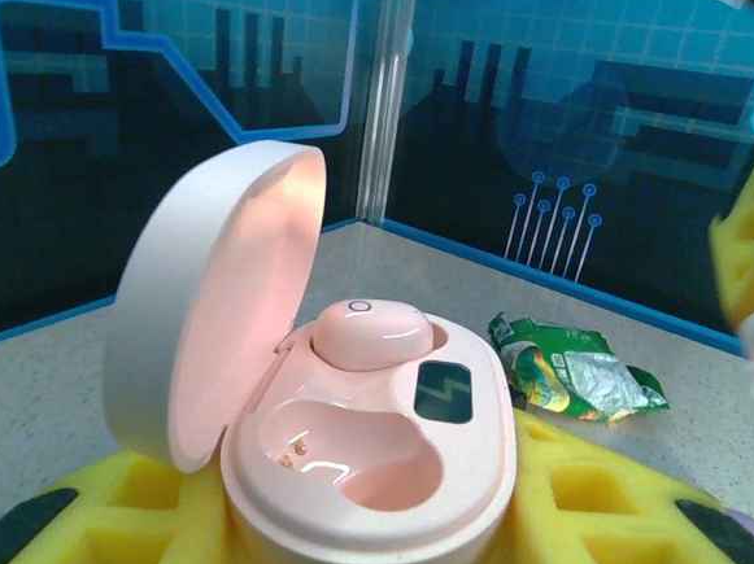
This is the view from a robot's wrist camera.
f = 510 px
> Check whether the width of the pink earbud is under 0.4 inches. (yes/no)
no
> What distance separates the pink charging case @ (367, 466) from the camera (inches)?
about 2.7 inches
> Please determine how far apart the pink charging case @ (367, 466) and the lid @ (171, 374) are. In inches, please.
about 1.2 inches
> Depth to the lid @ (171, 374), please. In inches, please.
about 2.0 inches
